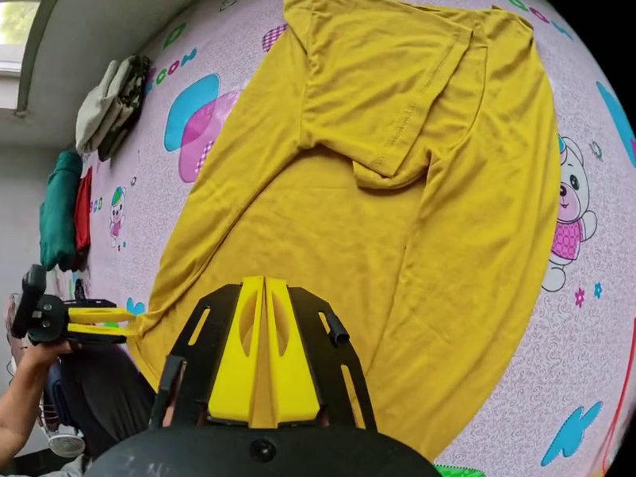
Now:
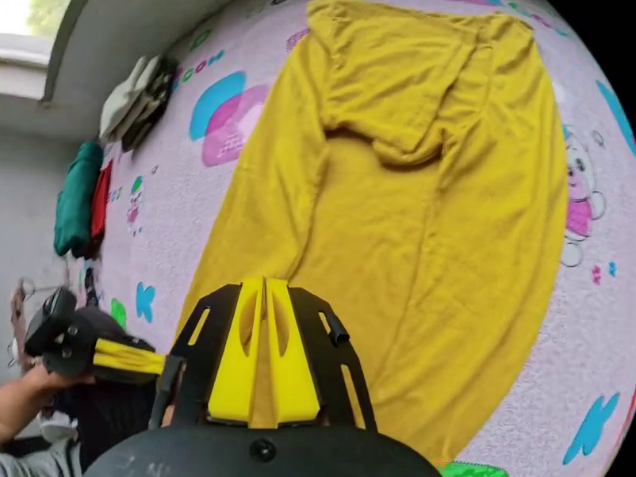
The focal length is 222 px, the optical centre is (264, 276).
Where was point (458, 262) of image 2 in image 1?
[436, 292]
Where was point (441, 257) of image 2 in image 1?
[418, 286]
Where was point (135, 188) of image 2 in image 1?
[115, 199]
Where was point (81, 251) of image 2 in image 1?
[68, 265]
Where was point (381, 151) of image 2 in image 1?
[360, 174]
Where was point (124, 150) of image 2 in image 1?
[102, 159]
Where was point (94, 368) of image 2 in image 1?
moved
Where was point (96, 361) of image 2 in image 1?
moved
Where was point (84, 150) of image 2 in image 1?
[62, 159]
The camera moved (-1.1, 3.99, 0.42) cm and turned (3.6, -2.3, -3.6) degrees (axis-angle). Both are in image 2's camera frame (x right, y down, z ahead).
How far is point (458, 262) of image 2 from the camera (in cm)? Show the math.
Match in image 1: (436, 292)
Lens distortion: too large to triangulate
Estimated depth: about 13.2 cm
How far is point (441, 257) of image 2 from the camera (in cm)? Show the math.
Match in image 1: (418, 286)
Lens distortion: too large to triangulate
Estimated depth: about 14.0 cm
